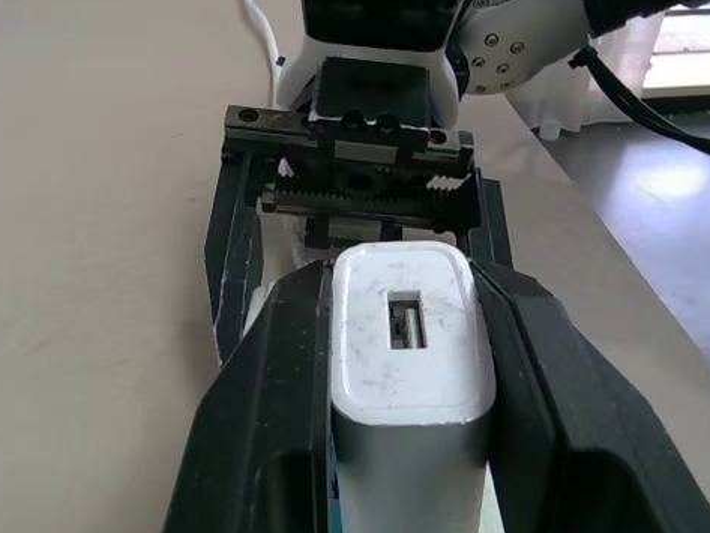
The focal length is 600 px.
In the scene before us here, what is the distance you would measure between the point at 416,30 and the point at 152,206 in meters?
0.143

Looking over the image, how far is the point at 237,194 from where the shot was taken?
0.573 ft

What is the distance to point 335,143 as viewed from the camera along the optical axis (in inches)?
6.90

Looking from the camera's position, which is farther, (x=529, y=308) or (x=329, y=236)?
(x=329, y=236)

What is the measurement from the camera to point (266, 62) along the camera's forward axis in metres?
0.377

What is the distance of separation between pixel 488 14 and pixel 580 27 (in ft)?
0.137

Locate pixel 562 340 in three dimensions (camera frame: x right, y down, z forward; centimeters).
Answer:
(2.5, 0.9, 7.4)

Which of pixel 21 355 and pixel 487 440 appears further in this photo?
pixel 21 355

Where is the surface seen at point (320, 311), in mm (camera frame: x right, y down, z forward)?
(-5, 6, 83)

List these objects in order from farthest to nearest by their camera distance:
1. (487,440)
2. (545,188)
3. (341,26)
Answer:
(545,188)
(341,26)
(487,440)

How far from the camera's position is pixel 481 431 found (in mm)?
77

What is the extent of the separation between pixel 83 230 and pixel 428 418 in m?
0.200

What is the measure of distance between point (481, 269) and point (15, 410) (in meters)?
0.143

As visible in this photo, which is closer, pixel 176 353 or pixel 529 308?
pixel 529 308

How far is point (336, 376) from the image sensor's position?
0.080 meters

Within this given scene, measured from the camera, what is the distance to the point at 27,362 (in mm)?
181

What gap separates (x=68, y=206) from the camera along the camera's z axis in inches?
9.67

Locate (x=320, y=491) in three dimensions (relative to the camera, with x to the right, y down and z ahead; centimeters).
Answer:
(-0.4, 2.3, 6.2)

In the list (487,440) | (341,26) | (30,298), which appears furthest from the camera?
(30,298)

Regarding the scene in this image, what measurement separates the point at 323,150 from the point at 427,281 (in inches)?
3.75

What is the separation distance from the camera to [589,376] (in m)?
0.068

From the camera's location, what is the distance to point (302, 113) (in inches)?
7.12

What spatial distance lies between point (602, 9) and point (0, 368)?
25.1 cm
